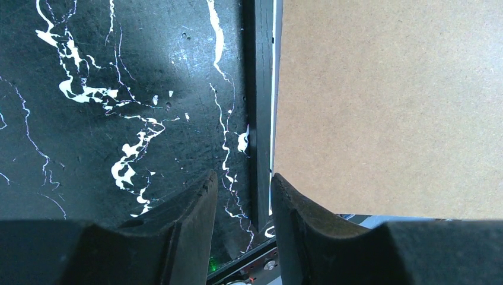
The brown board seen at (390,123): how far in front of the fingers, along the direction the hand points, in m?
Approximately 0.094 meters.
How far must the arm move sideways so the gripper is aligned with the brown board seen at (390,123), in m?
Right: 0.143 meters.
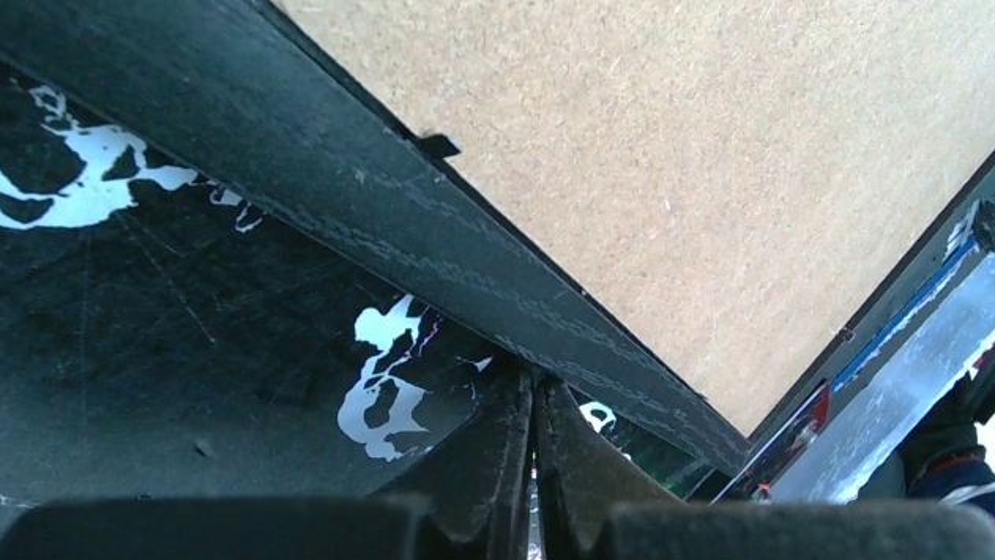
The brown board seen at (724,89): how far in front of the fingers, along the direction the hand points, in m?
Approximately 0.029 meters.
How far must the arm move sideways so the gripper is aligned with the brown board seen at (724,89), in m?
Right: 0.036 meters.
